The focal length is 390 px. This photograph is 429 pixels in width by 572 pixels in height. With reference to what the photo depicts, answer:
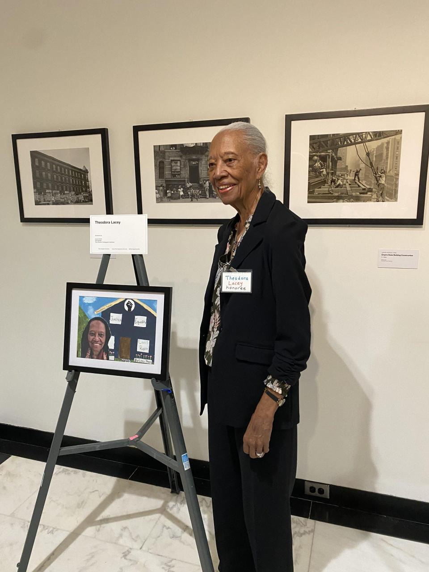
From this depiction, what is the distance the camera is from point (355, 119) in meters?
1.61

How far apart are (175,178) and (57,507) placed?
1.76 meters

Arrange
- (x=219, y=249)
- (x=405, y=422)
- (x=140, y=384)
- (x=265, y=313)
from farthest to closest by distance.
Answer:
(x=140, y=384) → (x=405, y=422) → (x=219, y=249) → (x=265, y=313)

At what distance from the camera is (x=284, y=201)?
175cm

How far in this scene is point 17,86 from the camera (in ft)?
6.83

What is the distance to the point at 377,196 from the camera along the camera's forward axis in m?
1.64

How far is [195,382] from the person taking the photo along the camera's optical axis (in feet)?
6.86

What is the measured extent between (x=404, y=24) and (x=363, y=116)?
0.36 metres

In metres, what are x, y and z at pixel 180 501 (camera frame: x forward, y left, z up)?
(2.04, 0.17, -1.11)

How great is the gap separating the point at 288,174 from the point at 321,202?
0.63 feet

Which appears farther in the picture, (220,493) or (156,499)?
(156,499)

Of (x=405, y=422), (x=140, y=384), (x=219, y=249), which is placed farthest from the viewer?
(x=140, y=384)

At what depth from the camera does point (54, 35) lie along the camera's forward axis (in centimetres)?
196

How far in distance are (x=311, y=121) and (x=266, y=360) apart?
3.48ft

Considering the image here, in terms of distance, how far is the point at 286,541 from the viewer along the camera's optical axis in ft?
4.28

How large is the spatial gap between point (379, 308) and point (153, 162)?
4.09ft

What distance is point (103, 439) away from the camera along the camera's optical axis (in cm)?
235

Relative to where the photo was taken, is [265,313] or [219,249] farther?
[219,249]

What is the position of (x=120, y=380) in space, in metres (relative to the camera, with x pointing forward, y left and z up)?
(2.24, 0.54, -0.54)

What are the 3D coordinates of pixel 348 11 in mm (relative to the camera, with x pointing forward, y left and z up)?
(1556, -528, 1082)

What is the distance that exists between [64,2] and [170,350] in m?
1.81

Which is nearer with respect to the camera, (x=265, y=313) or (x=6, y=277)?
(x=265, y=313)

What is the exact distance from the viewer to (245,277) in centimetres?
118
